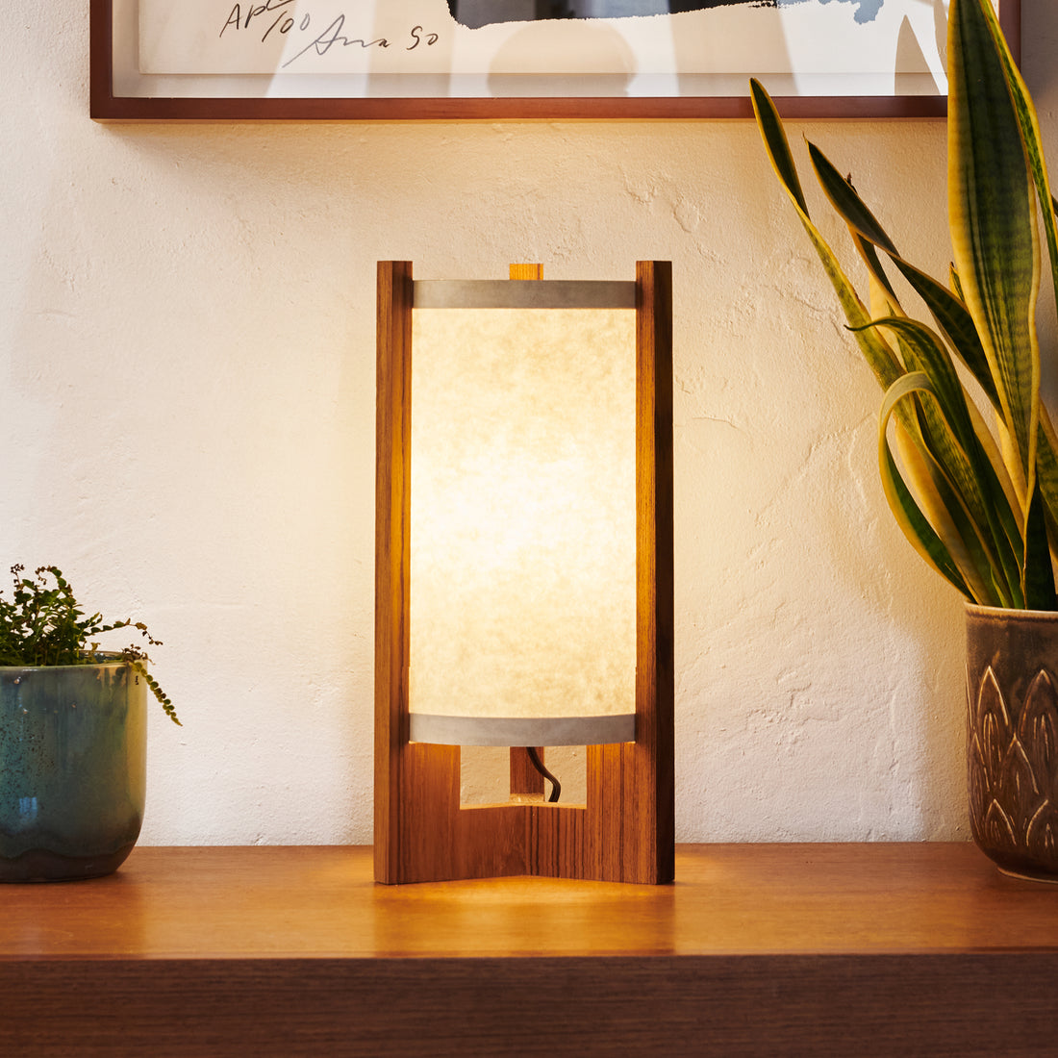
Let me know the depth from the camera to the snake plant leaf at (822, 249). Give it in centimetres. 97.7 centimetres.
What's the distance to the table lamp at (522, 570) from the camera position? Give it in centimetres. 94.4 centimetres.
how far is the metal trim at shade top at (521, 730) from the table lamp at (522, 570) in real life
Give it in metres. 0.092 metres.
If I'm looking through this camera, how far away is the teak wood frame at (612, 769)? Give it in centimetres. 96.4 centimetres.
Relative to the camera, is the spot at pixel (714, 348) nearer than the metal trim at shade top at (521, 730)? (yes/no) No.
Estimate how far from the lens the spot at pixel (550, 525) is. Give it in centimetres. 94.7 centimetres.
